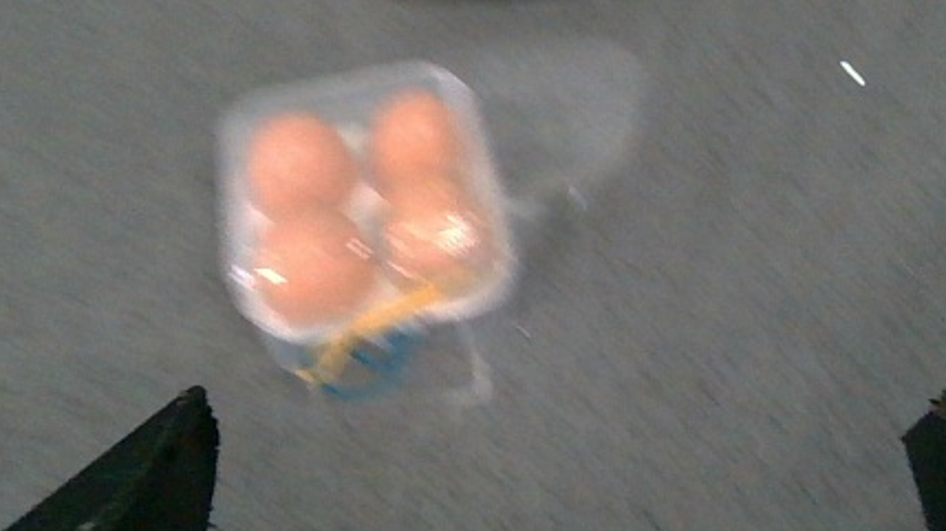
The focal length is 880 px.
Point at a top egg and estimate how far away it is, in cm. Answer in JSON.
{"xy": [417, 139], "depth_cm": 34.1}
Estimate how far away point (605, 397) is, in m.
0.34
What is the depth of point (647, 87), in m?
0.46
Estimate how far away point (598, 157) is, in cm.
42.3
